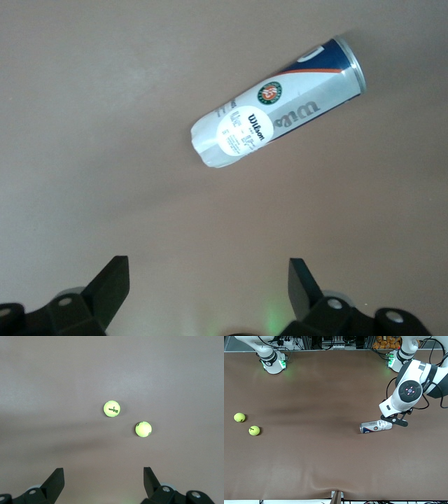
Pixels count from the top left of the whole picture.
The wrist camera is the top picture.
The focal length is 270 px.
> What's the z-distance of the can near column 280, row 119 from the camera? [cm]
32.1cm
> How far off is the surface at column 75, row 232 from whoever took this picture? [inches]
21.4in
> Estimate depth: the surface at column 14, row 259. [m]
0.604m
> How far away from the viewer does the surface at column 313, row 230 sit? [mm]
471mm
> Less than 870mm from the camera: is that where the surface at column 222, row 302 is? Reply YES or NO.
YES
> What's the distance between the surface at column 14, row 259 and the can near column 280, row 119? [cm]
66.2cm
